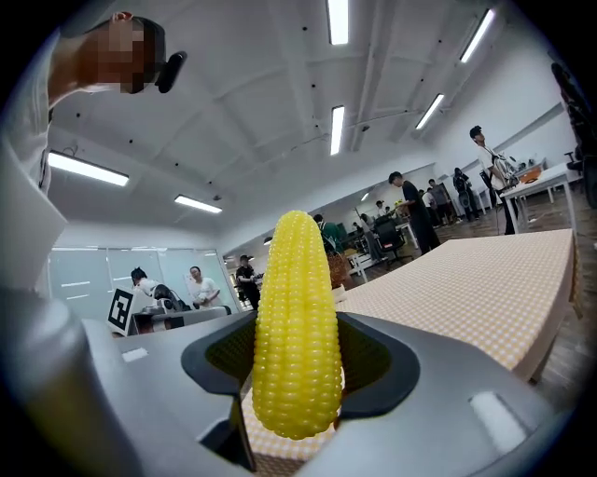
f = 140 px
<question>How far does the camera sit from the point at [323, 129]?
(1) 2.76 m
(2) 1.55 m
(3) 0.87 m</question>
<answer>(1)</answer>
<question>Where along the depth axis is the point at [362, 209], counting from the camera?
(1) 2.88 m
(2) 9.05 m
(3) 5.10 m</question>
<answer>(3)</answer>
<question>Find out if the point at [346, 193] is farther than 2 m from the camera
(1) Yes
(2) No</question>
<answer>(1)</answer>
<question>What is the depth value of the point at [302, 112]?
(1) 2.18 m
(2) 1.18 m</question>
<answer>(1)</answer>
